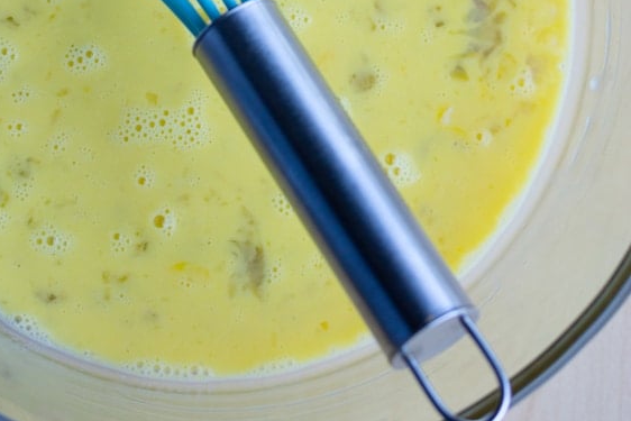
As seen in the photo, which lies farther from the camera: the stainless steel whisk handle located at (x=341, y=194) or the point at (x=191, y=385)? The point at (x=191, y=385) is farther.
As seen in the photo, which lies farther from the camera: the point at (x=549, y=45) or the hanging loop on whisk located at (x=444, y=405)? The point at (x=549, y=45) is farther.
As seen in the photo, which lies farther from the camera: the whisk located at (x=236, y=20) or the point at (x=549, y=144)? The point at (x=549, y=144) is farther.
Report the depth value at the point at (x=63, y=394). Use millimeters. I'd say 498 millimeters.
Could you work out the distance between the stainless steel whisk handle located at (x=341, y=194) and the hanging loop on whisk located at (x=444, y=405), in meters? approx 0.057 meters
